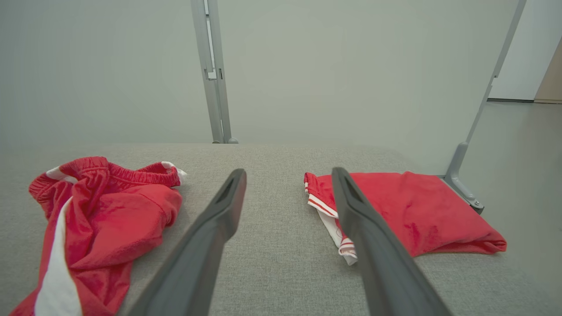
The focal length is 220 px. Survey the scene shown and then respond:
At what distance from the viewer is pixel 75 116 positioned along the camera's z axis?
0.818 meters

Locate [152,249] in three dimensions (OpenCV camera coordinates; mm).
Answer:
(-147, 107, 245)

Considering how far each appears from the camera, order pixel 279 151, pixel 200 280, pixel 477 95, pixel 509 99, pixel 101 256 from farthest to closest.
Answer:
pixel 509 99
pixel 477 95
pixel 279 151
pixel 101 256
pixel 200 280

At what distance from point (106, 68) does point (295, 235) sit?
2.904 feet

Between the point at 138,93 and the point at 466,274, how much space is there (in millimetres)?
980

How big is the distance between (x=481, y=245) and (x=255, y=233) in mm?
277

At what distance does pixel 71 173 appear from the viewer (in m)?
0.245

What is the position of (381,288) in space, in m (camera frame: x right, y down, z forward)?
(0.029, 0.037, 0.060)

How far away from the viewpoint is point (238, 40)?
0.708m

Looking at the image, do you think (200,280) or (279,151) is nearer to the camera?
(200,280)

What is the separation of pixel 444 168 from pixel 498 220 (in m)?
0.276

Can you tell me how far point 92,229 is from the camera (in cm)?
22.2

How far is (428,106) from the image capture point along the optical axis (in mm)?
792

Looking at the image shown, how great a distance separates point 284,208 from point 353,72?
2.032ft

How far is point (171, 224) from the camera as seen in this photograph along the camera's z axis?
0.832 ft

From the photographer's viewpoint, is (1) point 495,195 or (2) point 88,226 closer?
(2) point 88,226

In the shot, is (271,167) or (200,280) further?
(271,167)

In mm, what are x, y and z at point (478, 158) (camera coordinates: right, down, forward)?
(1174, 10, 1239)

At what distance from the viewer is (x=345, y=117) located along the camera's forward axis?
0.818 metres

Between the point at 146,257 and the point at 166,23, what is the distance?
73.0cm

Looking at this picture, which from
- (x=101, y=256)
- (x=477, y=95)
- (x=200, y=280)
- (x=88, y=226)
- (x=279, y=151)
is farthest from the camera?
(x=477, y=95)

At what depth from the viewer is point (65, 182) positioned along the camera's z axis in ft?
0.805

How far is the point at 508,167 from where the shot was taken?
46.50 inches
